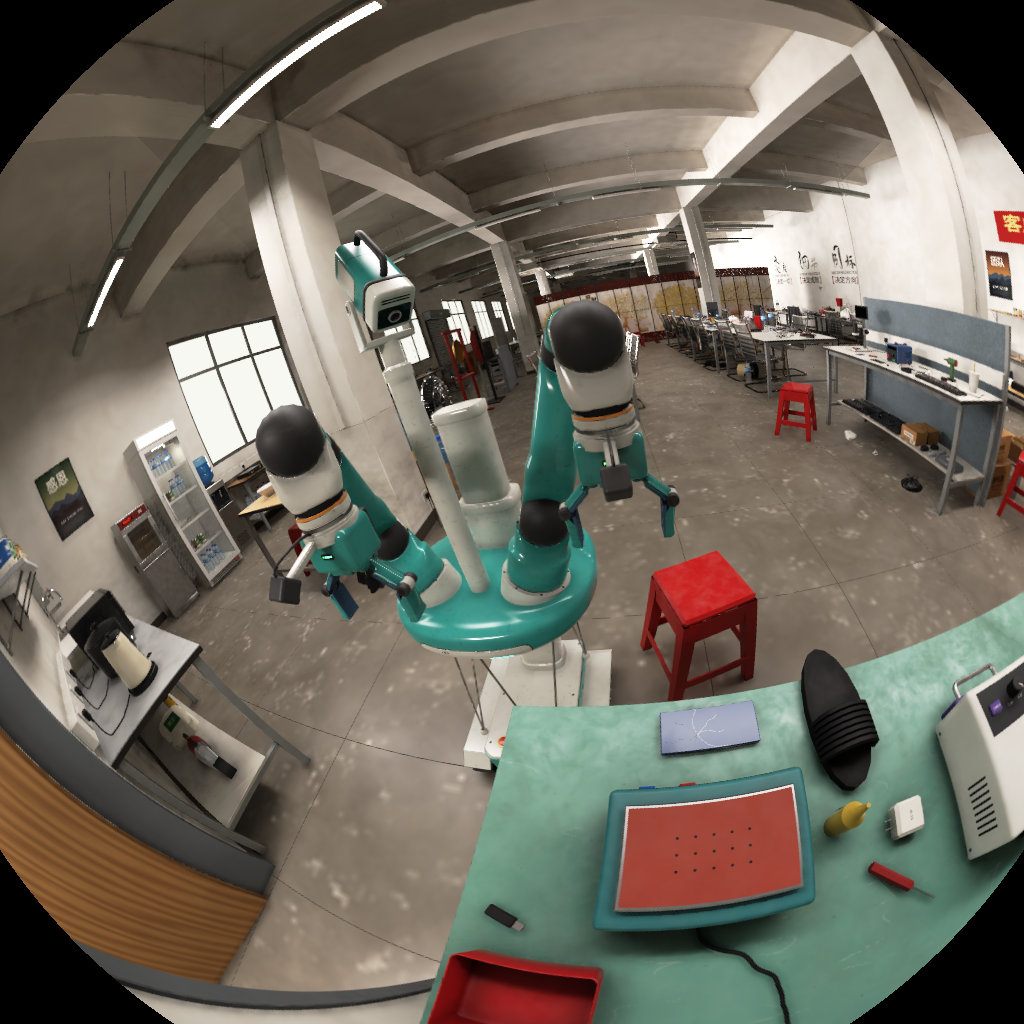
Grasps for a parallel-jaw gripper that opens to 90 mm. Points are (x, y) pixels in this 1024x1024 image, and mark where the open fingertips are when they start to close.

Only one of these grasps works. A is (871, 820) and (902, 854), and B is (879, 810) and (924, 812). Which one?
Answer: B

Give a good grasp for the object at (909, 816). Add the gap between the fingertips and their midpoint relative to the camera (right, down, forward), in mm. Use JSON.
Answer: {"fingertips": [[887, 802], [916, 837]], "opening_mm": 84, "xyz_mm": [505, 399, 148]}

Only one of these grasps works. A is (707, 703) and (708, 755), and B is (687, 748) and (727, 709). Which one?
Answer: A

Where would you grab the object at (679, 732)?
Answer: [[706, 703], [712, 754]]

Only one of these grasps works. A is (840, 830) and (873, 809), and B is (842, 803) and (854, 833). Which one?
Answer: A

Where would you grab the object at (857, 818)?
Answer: [[850, 797], [860, 829]]

